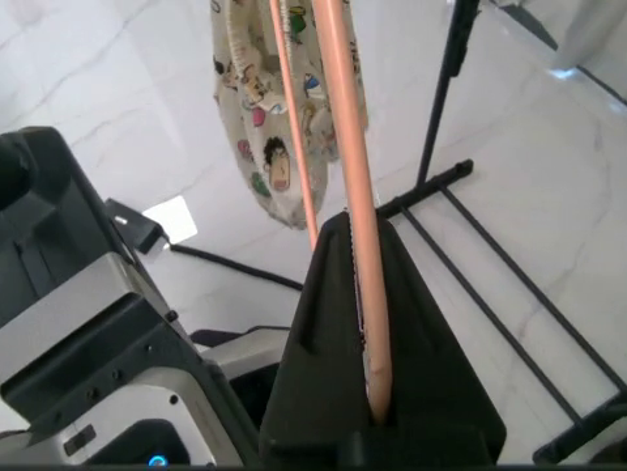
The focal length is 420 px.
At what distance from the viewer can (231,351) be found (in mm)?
843

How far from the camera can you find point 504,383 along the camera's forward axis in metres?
1.007

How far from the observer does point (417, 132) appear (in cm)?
139.1

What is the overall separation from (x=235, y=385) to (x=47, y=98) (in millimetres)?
1371

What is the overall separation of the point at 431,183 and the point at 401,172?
11.3 cm

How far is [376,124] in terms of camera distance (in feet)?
4.648

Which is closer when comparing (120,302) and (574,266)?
(120,302)

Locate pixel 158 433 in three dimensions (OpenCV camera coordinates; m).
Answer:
(-0.125, 0.160, 0.341)

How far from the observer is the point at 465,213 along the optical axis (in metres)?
1.225

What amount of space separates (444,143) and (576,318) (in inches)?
25.25

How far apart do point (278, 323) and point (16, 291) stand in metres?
0.761

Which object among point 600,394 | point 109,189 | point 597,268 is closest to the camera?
point 600,394

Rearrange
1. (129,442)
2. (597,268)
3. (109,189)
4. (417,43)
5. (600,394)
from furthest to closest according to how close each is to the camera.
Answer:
(417,43), (109,189), (597,268), (600,394), (129,442)

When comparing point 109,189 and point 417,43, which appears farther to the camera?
point 417,43

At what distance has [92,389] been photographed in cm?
36.9

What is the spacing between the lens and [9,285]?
1.316ft

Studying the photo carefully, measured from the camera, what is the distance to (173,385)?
13.69 inches

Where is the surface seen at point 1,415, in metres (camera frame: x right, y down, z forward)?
(-0.757, 0.437, 1.024)

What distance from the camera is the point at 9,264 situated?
41.0 centimetres

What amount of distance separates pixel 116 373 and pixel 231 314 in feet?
2.528

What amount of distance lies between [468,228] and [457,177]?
16.9cm

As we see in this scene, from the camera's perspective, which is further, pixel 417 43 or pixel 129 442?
pixel 417 43

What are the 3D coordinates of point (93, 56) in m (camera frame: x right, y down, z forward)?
(-0.866, -0.703, 1.664)
